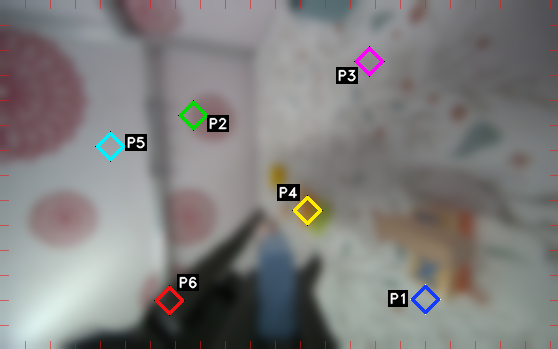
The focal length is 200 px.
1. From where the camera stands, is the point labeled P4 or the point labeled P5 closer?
The point labeled P4
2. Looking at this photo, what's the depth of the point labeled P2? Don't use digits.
Seventy-five centimetres
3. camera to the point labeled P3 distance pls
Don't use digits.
Twenty-four centimetres
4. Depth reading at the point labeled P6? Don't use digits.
Twelve centimetres
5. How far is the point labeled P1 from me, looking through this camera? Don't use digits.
Nineteen centimetres
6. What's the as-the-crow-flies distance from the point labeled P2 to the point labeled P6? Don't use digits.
Seventy-two centimetres
